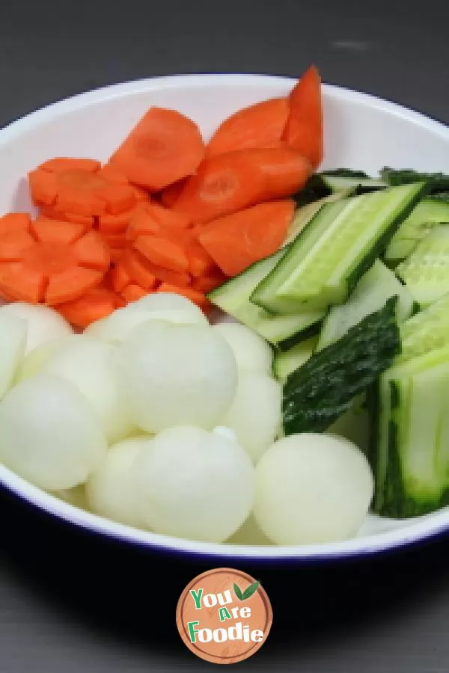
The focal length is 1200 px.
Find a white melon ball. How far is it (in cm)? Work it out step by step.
Pixel: (145, 313)
Endpoints: (85, 330), (196, 306)
Size in pixels = √((196 - 85)² + (330 - 306)²) = 114 px
Physical size ≈ 2.7 cm
Distance from the camera = focal length · physical size / size in pixels = 1200 · 2.7 / 114 = 28.4 cm
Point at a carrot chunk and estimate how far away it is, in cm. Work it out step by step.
Pixel: (306, 118)
Endpoints: (308, 68), (313, 170)
Size in pixels = √((313 - 308)² + (170 - 68)²) = 102 px
Physical size ≈ 3.0 cm
Distance from the camera = focal length · physical size / size in pixels = 1200 · 3.0 / 102 = 35.3 cm
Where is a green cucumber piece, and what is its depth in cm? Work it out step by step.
Pixel: (334, 250)
Endpoints: (266, 309), (421, 182)
Size in pixels = √((421 - 266)² + (309 - 182)²) = 200 px
Physical size ≈ 4.9 cm
Distance from the camera = focal length · physical size / size in pixels = 1200 · 4.9 / 200 = 29.4 cm
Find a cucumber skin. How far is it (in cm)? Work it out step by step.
Pixel: (340, 373)
Endpoints: (283, 428), (396, 309)
Size in pixels = √((396 - 283)² + (428 - 309)²) = 164 px
Physical size ≈ 3.6 cm
Distance from the camera = focal length · physical size / size in pixels = 1200 · 3.6 / 164 = 26.3 cm
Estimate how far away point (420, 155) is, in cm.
34.9
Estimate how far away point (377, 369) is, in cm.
25.9
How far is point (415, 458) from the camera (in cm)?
25.9
